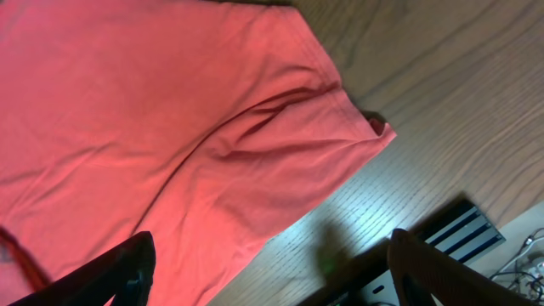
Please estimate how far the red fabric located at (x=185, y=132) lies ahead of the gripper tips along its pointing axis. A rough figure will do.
24 centimetres.
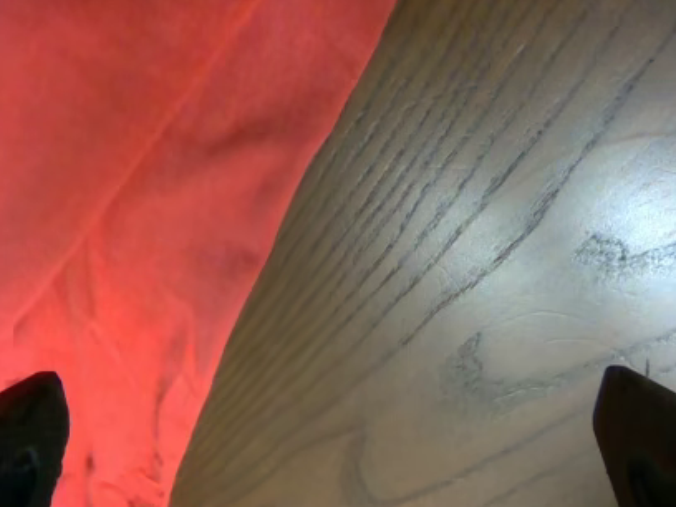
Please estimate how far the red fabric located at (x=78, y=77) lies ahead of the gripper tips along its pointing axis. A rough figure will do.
11 centimetres.
